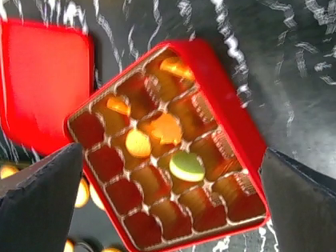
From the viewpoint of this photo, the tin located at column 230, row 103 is 29 centimetres away.
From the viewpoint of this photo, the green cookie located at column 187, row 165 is 31 centimetres away.
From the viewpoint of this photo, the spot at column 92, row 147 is 37 centimetres away.
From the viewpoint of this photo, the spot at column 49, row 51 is 42 centimetres away.
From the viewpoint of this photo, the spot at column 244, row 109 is 31 centimetres away.
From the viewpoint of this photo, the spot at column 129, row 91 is 33 centimetres away.
